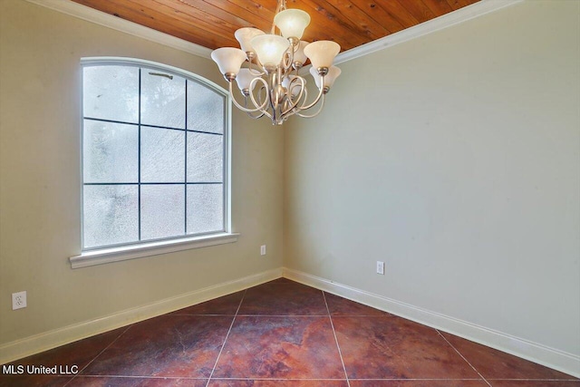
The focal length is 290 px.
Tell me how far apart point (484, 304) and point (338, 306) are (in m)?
1.15

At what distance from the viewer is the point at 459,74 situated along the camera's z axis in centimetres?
215

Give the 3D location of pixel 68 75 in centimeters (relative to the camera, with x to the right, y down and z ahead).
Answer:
(-157, -83, 204)

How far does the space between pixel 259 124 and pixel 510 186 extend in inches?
90.8

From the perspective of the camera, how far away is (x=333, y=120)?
292 centimetres

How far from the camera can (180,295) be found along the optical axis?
2.64m

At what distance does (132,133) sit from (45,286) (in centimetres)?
127

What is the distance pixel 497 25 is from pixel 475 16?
0.17 metres

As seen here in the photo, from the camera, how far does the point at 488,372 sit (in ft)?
5.78

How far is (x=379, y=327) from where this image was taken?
2.29m

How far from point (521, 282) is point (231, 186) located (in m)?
2.48

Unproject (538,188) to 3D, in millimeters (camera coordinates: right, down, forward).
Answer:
(1591, -29, 1847)

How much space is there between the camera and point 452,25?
216 centimetres

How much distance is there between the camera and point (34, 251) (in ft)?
6.36

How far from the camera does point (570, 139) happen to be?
68.4 inches

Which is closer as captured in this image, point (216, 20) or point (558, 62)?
point (558, 62)

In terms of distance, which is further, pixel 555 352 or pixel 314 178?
pixel 314 178

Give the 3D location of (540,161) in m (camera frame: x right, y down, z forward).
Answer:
(1.60, -0.20, 1.84)

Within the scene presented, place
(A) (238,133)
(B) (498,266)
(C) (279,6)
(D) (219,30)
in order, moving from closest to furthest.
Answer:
1. (C) (279,6)
2. (B) (498,266)
3. (D) (219,30)
4. (A) (238,133)

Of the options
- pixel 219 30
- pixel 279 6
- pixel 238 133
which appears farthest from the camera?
pixel 238 133

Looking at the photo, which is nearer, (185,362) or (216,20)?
(185,362)

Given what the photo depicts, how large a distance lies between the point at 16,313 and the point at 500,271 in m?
3.25

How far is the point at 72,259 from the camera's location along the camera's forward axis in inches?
81.3
